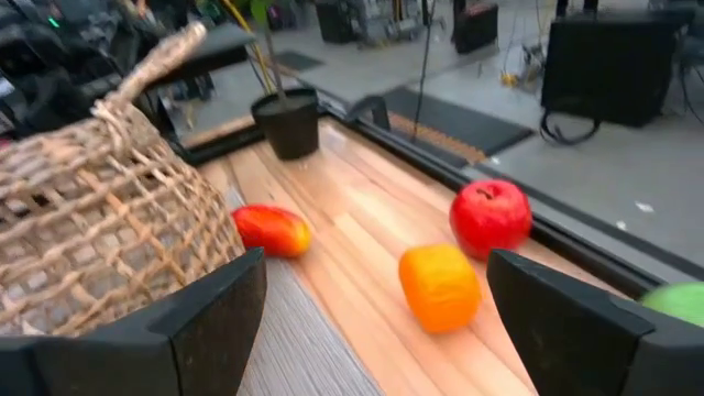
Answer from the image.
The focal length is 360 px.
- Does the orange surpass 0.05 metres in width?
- yep
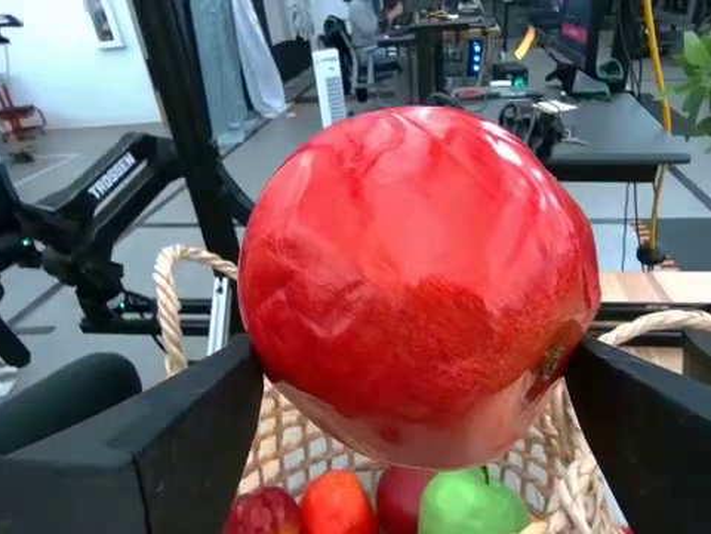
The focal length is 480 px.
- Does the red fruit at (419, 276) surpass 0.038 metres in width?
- yep
